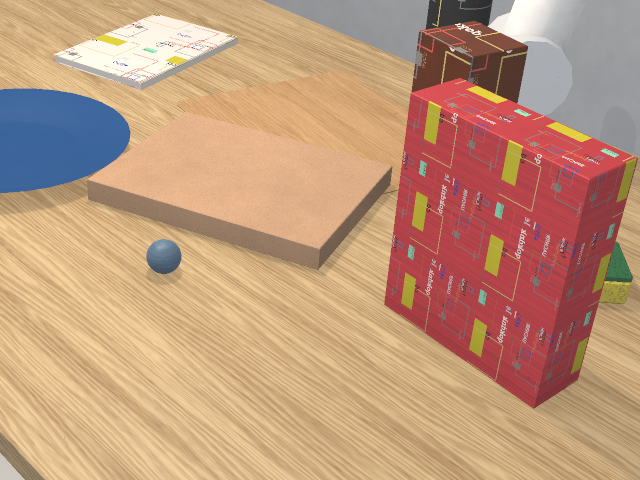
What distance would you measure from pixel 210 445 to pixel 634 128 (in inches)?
38.27

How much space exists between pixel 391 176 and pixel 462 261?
314 millimetres

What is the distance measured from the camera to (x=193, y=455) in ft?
2.242

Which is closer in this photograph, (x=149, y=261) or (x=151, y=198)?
(x=149, y=261)

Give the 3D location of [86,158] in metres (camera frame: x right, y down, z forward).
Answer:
(-0.252, -0.088, 1.034)

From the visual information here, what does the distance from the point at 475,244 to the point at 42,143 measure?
1.798 ft

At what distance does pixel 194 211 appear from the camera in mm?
921

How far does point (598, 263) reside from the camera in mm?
708

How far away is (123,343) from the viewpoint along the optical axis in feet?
2.574

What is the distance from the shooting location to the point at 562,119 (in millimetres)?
1517

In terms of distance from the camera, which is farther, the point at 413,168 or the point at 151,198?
the point at 151,198

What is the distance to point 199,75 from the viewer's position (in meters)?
1.267

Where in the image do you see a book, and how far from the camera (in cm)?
(146, 51), 129.8 cm

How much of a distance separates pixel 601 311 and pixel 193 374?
37.4cm

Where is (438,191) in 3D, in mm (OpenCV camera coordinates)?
(94, -38, 756)

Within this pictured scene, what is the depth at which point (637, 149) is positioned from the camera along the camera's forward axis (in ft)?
4.720

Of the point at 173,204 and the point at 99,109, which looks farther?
the point at 99,109

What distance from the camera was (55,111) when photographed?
1.120 meters
